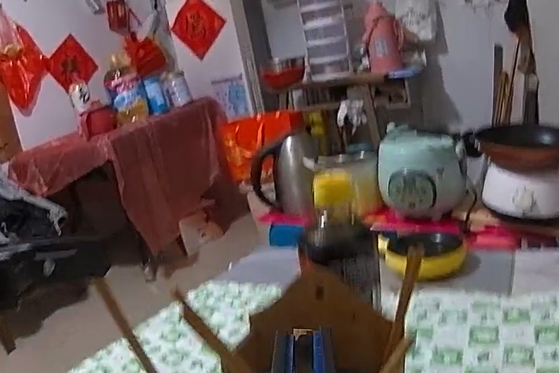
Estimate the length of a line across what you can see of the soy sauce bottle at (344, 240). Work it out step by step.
Actual span: about 6.6 cm
Edge pixels: (300, 245), (375, 237)
Apparent span = sqrt((375 - 300)^2 + (245 - 237)^2) = 75 px
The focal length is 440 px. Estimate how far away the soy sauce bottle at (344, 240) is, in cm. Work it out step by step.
Distance = focal length * actual span / apparent span = 440 * 6.6 / 75 = 38.7 cm
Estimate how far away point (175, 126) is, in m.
2.010
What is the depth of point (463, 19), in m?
2.096
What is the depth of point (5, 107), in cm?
202.4
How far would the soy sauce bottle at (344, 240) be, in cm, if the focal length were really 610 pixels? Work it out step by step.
Distance = focal length * actual span / apparent span = 610 * 6.6 / 75 = 53.7 cm
